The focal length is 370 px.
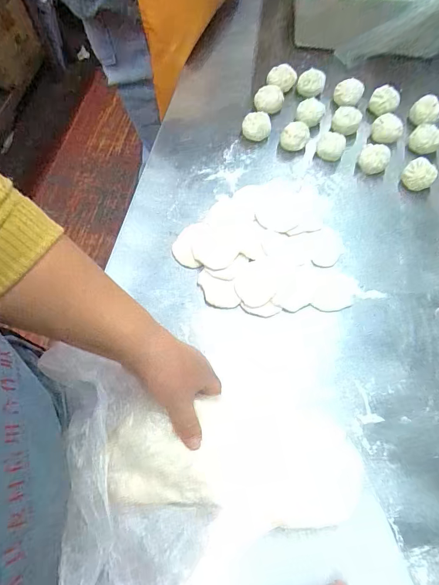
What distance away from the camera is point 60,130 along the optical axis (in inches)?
61.45

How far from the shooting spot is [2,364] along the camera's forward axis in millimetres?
221

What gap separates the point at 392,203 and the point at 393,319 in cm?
16.6

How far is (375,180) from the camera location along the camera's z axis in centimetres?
51.9

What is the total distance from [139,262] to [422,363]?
1.182ft

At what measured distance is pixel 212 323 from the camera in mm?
455

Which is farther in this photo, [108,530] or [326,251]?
[326,251]

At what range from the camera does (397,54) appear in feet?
1.846

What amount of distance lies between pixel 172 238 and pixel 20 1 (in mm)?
1369

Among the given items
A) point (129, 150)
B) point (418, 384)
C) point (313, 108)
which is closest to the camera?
point (418, 384)

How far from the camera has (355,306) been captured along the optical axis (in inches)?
17.92

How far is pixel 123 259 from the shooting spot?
0.481 metres

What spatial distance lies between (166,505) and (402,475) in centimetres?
24.6

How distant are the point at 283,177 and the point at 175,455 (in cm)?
38.0

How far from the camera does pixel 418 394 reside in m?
0.420

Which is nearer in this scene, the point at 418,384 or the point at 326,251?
the point at 418,384

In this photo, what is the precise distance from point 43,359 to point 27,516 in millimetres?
183

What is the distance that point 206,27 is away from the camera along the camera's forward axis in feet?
1.970

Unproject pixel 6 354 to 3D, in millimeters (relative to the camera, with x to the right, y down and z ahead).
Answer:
(-131, 38, 230)

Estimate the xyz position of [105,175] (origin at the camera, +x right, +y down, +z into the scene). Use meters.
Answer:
(-0.450, -0.462, 1.475)

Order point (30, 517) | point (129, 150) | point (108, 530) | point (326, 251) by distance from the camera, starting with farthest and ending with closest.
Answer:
point (129, 150) → point (326, 251) → point (108, 530) → point (30, 517)

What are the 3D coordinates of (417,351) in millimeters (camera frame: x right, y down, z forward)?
(230, 69, 435)

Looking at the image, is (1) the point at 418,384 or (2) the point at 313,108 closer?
(1) the point at 418,384
